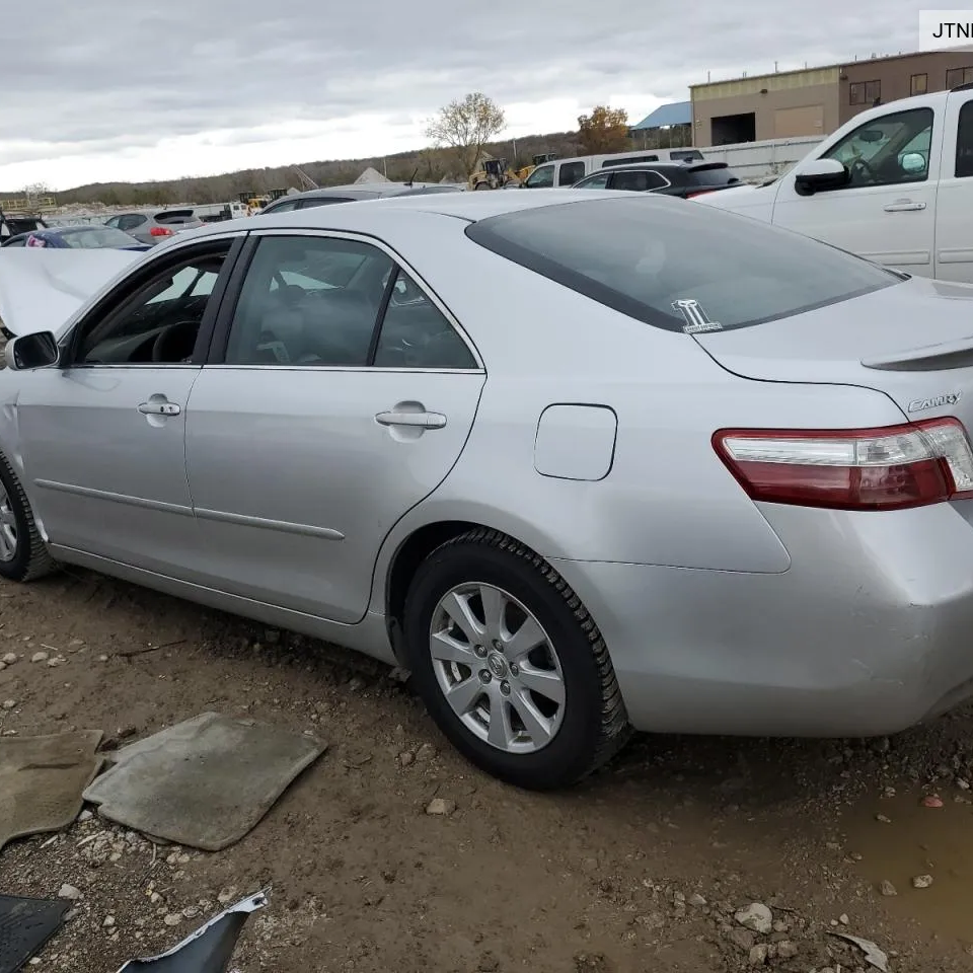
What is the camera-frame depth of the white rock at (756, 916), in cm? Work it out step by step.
Edges: (734, 918), (773, 918)
Physical span across the line of sight ≈ 8.8 cm
Span in pixels = 773 − 734 = 39 px
Focal length ≈ 1060 px
Distance = focal length × physical span / span in pixels = 1060 × 8.8 / 39 = 239.2 cm
